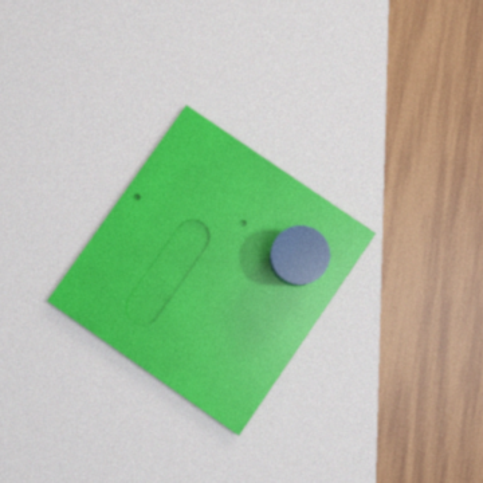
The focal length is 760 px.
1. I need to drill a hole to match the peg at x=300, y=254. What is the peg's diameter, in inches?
1.4 inches.
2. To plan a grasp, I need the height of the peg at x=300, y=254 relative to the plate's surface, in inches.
1.7 inches.
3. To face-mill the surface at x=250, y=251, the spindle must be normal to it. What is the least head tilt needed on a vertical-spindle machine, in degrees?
0 deg.
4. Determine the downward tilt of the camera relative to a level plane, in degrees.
85 deg.
